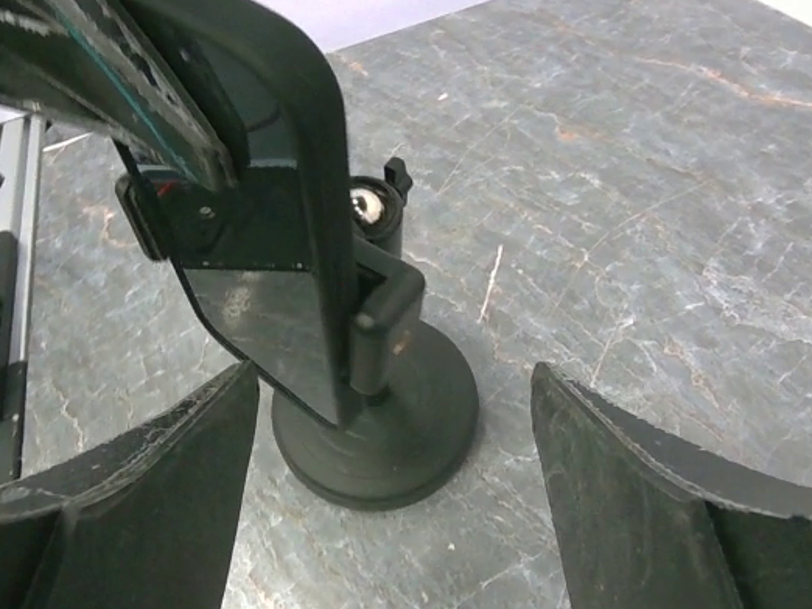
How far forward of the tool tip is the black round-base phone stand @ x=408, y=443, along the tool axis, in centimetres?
6.5
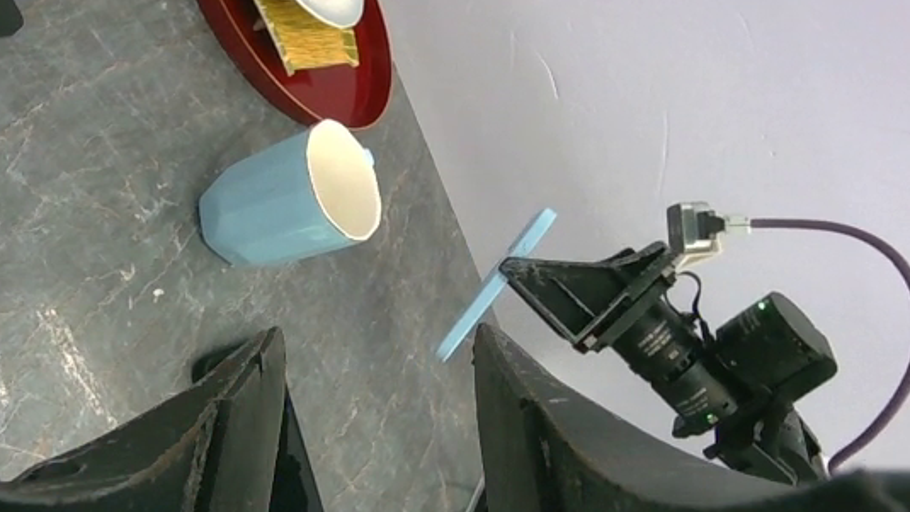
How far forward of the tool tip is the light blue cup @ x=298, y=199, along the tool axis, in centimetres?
20.6
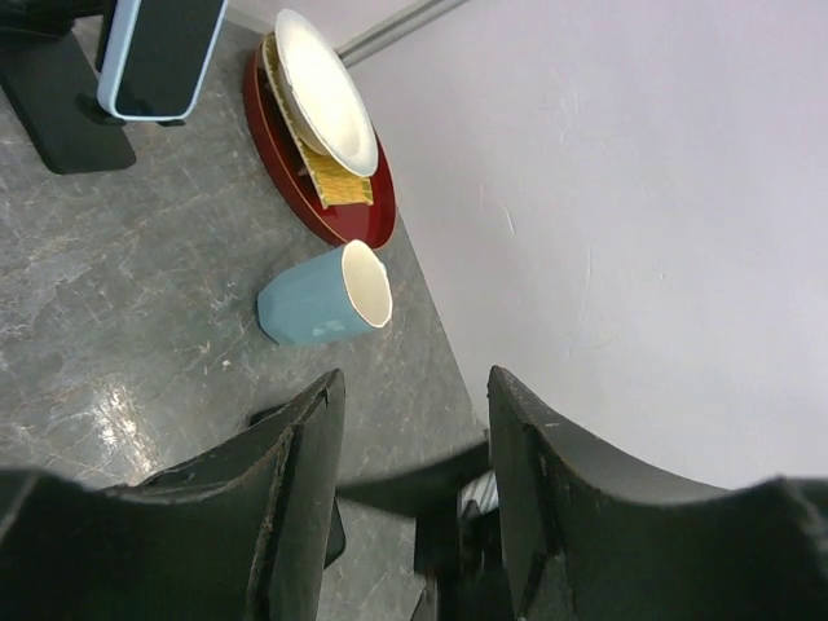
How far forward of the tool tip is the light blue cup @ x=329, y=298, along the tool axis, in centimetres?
20.5
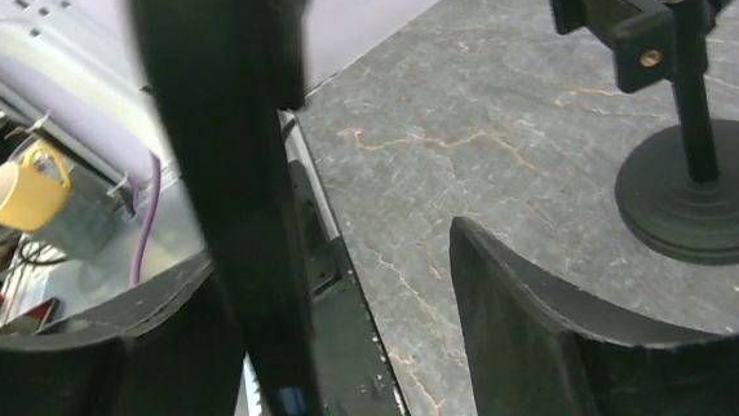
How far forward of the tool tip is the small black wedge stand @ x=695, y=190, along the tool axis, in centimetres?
11.4
